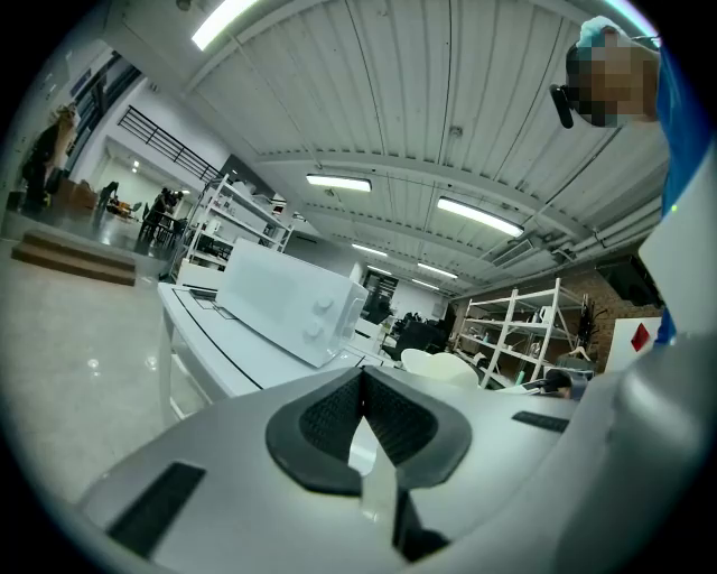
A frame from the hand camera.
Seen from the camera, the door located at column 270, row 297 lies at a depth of 44 centimeters.
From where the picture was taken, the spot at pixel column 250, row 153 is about 242 centimeters away.
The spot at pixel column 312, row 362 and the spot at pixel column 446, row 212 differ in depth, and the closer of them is the spot at pixel column 312, row 362.
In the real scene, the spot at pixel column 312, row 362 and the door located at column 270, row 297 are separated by 21 centimeters, point to point.
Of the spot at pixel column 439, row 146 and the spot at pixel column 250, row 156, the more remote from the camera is the spot at pixel column 250, row 156.
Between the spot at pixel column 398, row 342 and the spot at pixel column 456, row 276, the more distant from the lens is the spot at pixel column 456, row 276.
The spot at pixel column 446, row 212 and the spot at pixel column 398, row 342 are 231 centimeters apart.
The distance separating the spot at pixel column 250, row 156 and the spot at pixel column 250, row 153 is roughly 7 centimeters.
